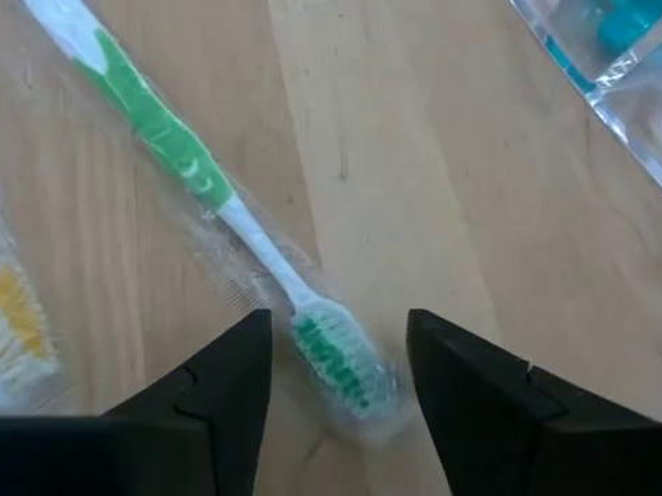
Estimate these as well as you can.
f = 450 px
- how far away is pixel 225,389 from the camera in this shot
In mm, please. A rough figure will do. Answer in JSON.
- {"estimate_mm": 65}
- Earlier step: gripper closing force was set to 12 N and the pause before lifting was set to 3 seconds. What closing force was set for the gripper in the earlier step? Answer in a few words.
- 12 N
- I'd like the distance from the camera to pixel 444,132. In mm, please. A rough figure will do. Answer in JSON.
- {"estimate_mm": 147}
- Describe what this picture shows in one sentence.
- A green and white toothbrush in a clear wrapper lies on a wooden surface between two black gripper fingers, with parts of other wrapped items at the left and upper right edges.
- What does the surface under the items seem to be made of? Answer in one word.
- Wood
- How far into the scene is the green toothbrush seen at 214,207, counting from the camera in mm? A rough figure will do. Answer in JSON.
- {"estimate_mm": 117}
